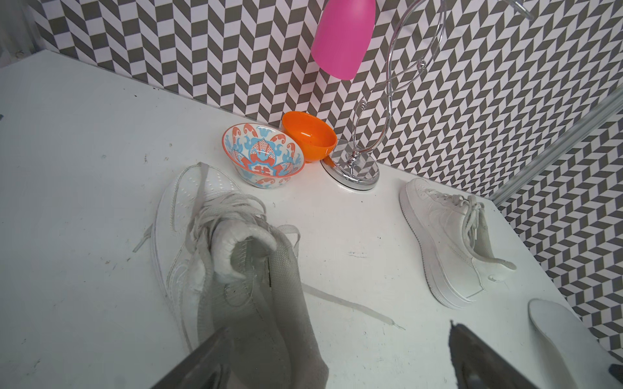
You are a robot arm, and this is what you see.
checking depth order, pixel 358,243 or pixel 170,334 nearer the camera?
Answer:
Pixel 170,334.
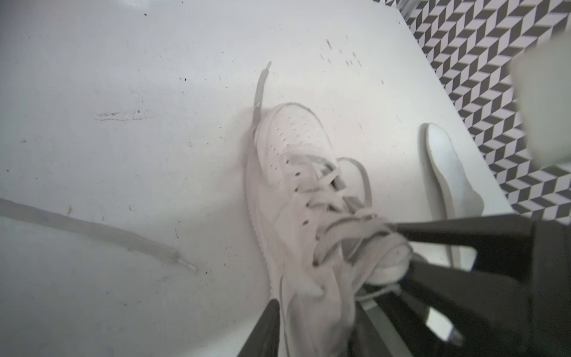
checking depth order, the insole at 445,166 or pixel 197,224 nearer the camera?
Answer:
Pixel 197,224.
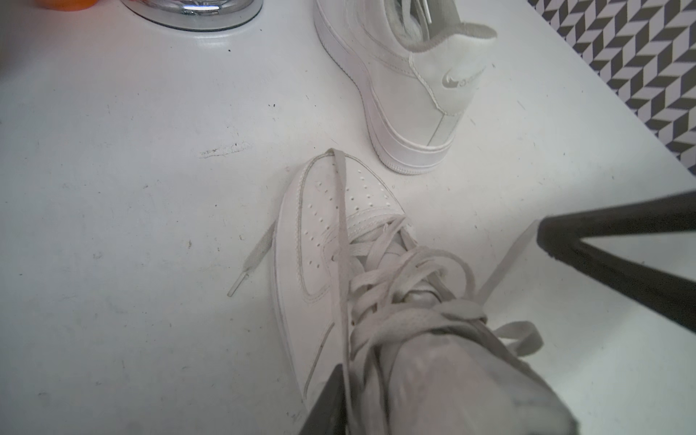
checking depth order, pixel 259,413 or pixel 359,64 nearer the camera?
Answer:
Pixel 259,413.
